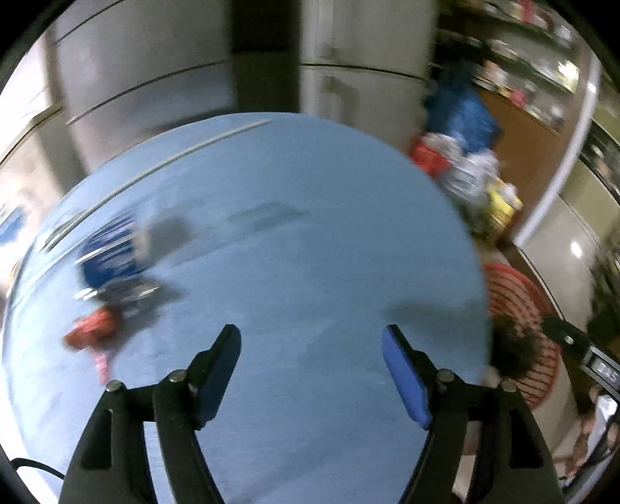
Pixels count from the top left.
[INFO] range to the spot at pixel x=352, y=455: 13.7 cm
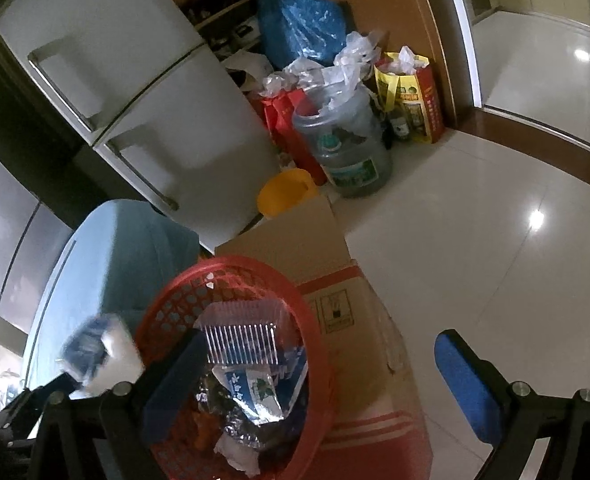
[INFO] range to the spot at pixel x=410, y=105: 84.6 cm
